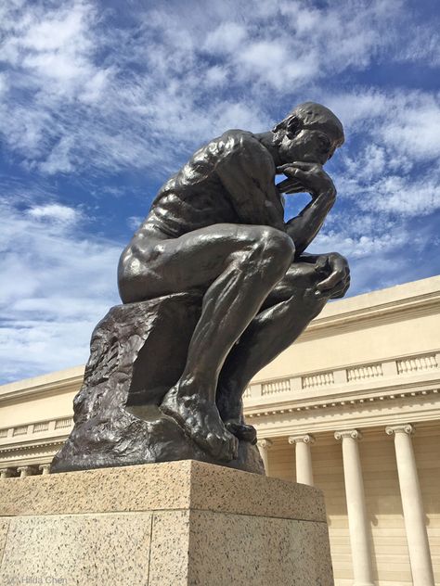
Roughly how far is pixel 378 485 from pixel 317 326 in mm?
9118

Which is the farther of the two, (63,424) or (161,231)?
(63,424)

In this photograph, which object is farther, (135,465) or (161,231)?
(161,231)

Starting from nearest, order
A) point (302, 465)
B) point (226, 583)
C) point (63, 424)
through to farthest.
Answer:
point (226, 583)
point (302, 465)
point (63, 424)

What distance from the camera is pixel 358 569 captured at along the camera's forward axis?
21828 millimetres

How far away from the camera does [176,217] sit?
12.3ft

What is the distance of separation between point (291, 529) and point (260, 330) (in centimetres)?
129

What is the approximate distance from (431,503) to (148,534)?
24135 millimetres

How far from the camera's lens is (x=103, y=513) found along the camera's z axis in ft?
8.68

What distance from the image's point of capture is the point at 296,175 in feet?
12.8

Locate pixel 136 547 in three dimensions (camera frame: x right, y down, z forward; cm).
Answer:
(-38, 118, 245)

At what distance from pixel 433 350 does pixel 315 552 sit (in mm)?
20559

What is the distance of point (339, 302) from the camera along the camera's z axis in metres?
29.7

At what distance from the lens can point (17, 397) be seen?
4362 centimetres

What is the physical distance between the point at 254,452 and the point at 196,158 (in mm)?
2072

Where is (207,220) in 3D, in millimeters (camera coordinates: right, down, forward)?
(-89, -516, 3754)

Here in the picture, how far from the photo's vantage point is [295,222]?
3.88 m

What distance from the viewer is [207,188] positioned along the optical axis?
376 cm

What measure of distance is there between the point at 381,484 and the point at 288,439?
4687 millimetres

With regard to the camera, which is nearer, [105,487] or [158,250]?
[105,487]

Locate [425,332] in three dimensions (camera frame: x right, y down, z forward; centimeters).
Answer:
(1054, 202, 2717)

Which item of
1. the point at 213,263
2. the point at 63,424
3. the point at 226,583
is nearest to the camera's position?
the point at 226,583

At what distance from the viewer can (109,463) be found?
2.96 m
